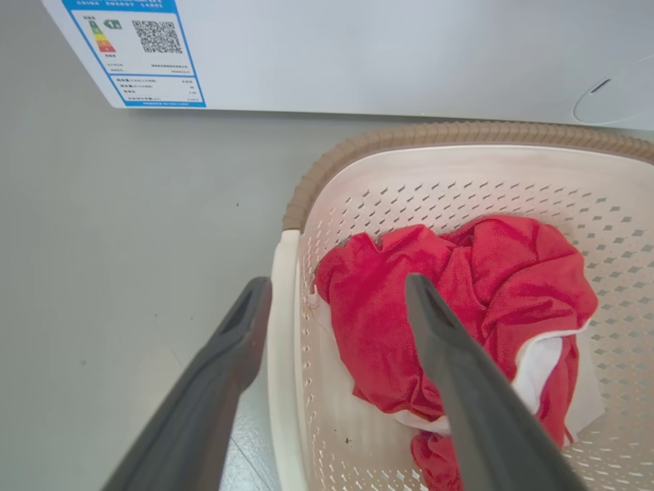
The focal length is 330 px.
Seen from the camera, which is farther off, the point at <561, 309> or the point at <431, 263>? Answer: point at <431, 263>
The point at <491, 242> is how far from the camera in centimeters? Answer: 23.4
what depth is the point at <559, 292> at
Give it in centimeters. Answer: 20.8
Can you tell if the point at <505, 281> is more than 9 cm away from the camera? True or false? Answer: True
Find the distance between the point at <559, 292> and the point at <491, 242>. Give it in centimeters. Answer: 5.4
Give me the direct distance from the point at <505, 281> to the point at <561, 309>. Give it in centimeters. Answer: 3.7
